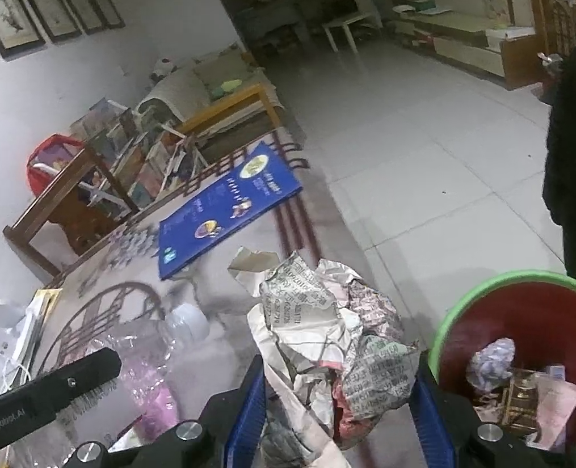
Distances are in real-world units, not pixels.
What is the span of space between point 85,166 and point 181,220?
27.17 inches

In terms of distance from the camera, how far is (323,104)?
2.81m

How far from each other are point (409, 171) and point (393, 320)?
169.4 centimetres

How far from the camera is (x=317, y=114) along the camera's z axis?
106.50 inches

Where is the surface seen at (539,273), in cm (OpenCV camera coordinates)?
(28.0, 3.6, 31.7)

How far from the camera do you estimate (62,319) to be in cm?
63.3

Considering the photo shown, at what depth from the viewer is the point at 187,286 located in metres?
0.47

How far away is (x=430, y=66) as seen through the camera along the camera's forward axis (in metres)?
2.63

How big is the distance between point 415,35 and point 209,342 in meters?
3.48

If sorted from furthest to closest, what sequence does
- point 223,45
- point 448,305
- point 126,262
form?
point 223,45, point 448,305, point 126,262

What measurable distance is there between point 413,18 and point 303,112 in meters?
1.46

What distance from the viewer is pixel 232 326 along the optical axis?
1.240 ft

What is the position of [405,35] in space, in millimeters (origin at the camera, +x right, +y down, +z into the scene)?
(1116, -2109, 3064)

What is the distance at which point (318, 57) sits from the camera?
13.751ft

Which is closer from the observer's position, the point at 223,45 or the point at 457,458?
the point at 457,458

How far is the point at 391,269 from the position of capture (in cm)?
128.5

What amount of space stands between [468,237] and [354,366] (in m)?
1.30

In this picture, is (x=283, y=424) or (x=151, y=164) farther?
(x=151, y=164)

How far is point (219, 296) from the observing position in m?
0.42

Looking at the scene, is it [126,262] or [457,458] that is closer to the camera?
[457,458]

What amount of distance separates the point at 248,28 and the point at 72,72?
4028 millimetres

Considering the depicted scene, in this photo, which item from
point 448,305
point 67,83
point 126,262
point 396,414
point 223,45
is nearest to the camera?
point 396,414

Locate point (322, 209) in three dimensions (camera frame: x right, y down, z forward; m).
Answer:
(0.046, -0.033, 0.467)
